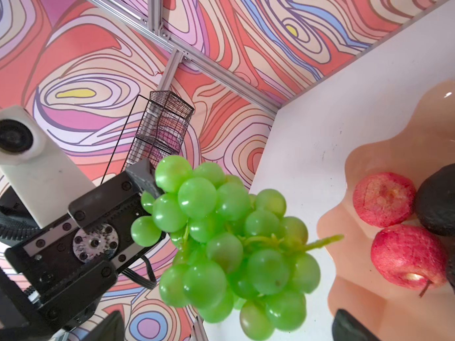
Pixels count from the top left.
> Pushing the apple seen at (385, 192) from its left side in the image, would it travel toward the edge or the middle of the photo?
the edge
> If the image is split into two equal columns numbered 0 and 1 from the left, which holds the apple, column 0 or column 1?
column 1
